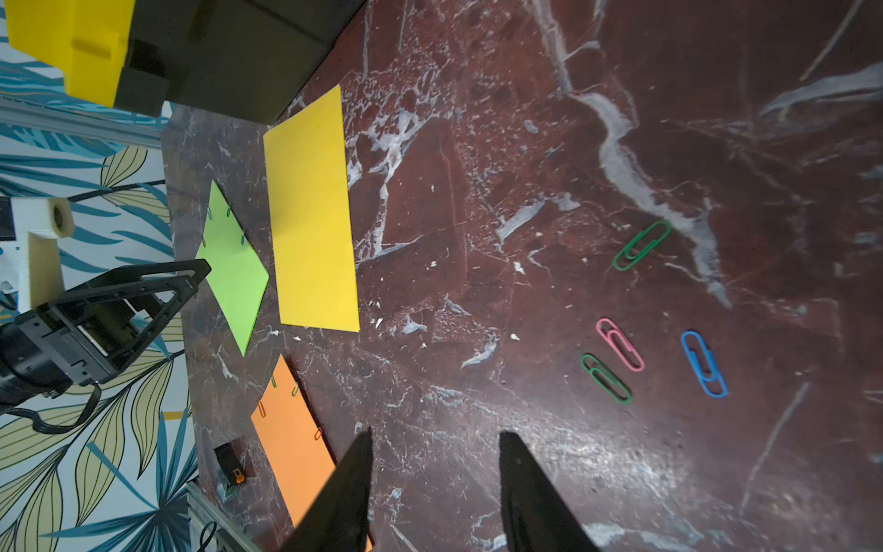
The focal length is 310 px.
camera-frame move from the green paperclip @ (611, 380) to the blue paperclip @ (691, 353): 0.026 metres to the right, 0.018 metres up and 0.019 metres back
Compared with the jaws, the red paperclip @ (614, 332) is further to the right in the image.
